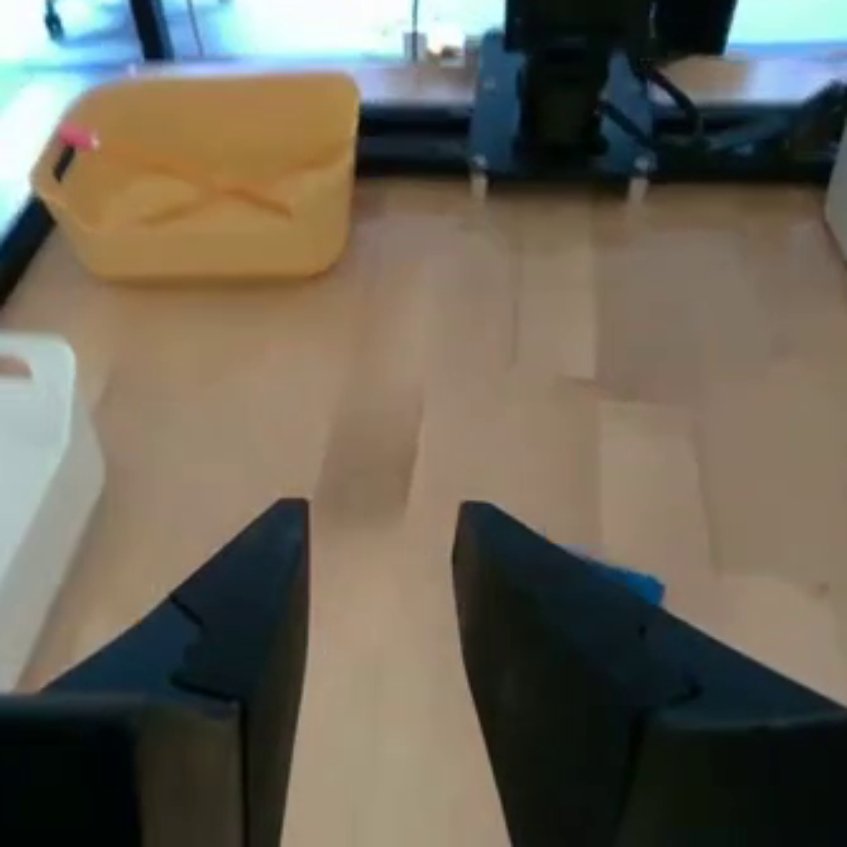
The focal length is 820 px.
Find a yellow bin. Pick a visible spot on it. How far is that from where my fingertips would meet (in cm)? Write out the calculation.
Where the fingertips would meet: pixel (386, 543), depth ≈ 11.0 cm
Yellow bin: pixel (206, 193), depth ≈ 61.1 cm
Forward = object depth − fingertip depth = 61.1 − 11.0 = 50.1 cm
Right of the fingertips ≈ -8.8 cm
Down from the fingertips ≈ -17.3 cm
Distance = √(forward² + right² + down²) = √(50.1² + (-8.8)² + (-17.3)²) = 53.7 cm
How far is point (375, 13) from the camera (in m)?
2.593
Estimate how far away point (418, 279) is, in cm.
52.6
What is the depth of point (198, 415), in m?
0.469
